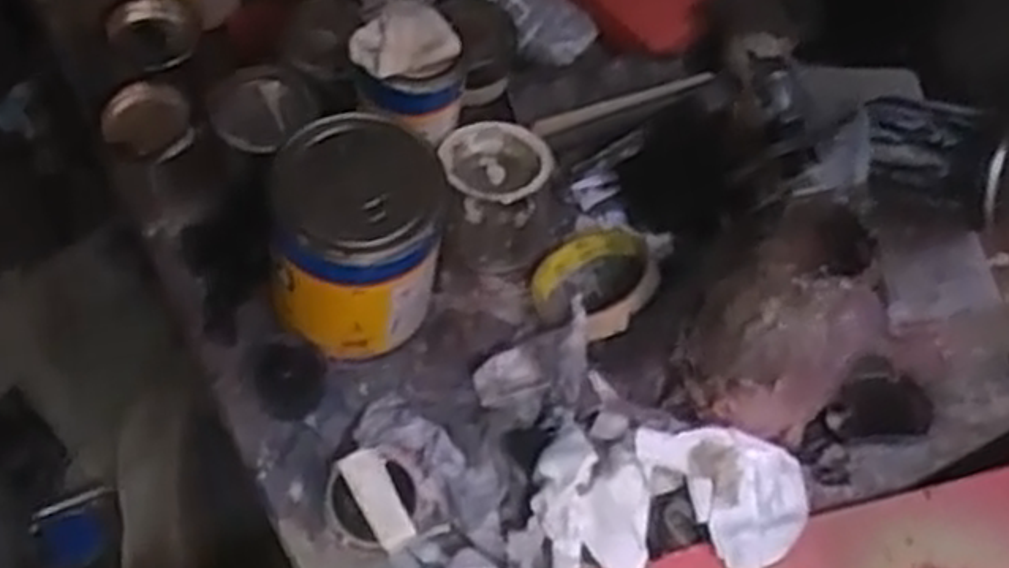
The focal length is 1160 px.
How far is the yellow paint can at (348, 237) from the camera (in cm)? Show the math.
Endpoints: (357, 112), (357, 360)
Actual span ≈ 15.3 cm
Apparent span = 360 − 112 = 248 px
Depth = focal length × actual span / apparent span = 1160 × 15.3 / 248 = 71.6 cm
